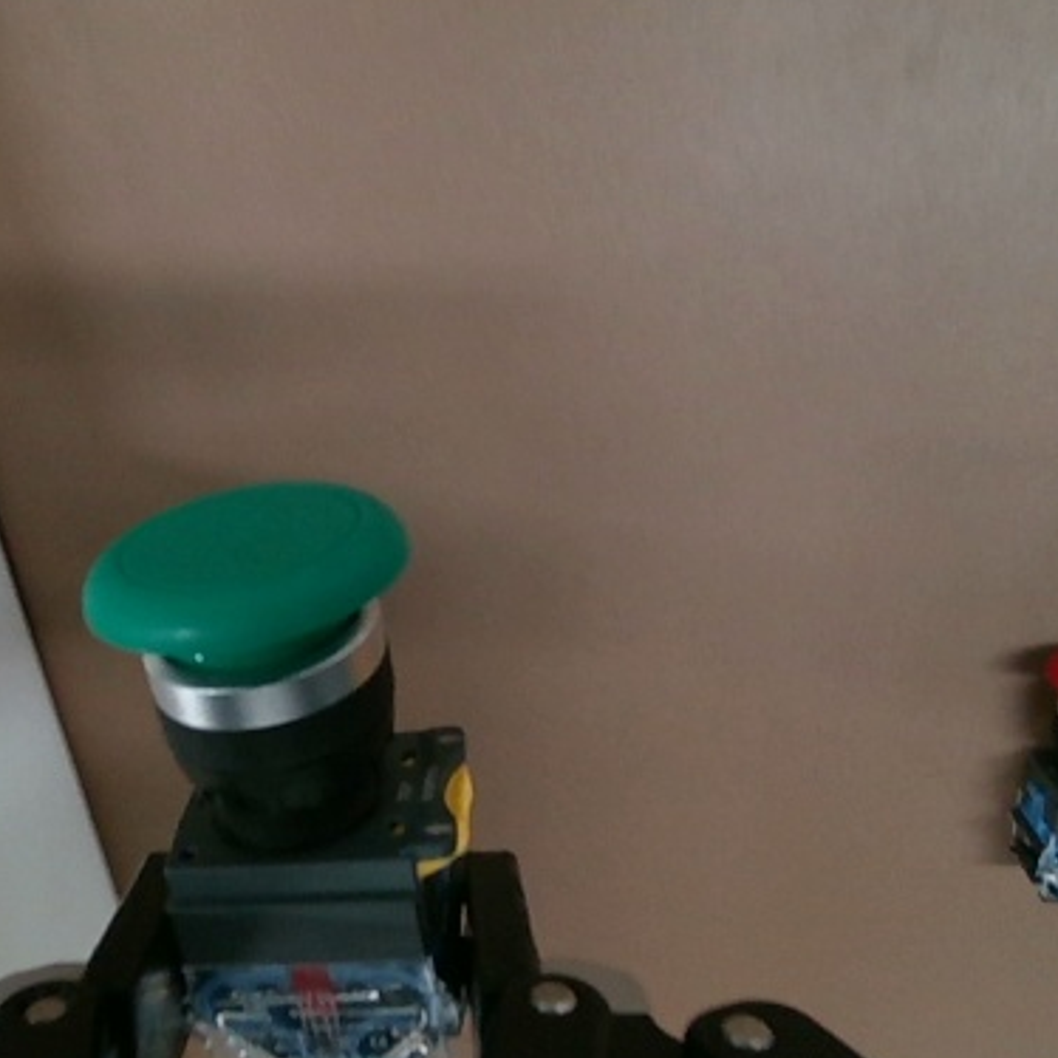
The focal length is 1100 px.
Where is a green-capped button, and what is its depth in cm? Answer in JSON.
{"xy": [239, 584], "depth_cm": 11.8}
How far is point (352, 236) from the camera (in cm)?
34.3
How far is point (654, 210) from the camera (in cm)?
32.7
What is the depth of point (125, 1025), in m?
0.121
